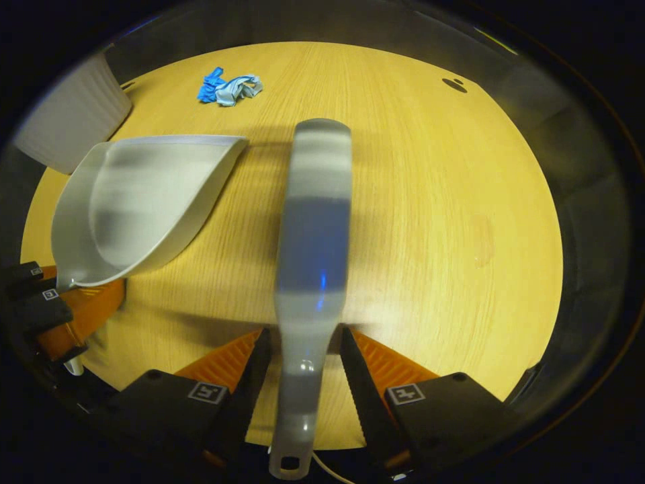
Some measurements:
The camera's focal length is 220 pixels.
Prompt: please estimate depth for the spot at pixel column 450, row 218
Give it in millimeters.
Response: 164 millimeters

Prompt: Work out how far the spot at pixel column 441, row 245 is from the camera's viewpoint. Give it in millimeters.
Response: 159 millimeters

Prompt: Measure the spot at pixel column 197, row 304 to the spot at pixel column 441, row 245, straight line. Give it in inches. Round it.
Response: 8 inches

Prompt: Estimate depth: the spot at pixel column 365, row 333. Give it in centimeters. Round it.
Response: 14 centimeters

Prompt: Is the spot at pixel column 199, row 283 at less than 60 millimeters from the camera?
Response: no

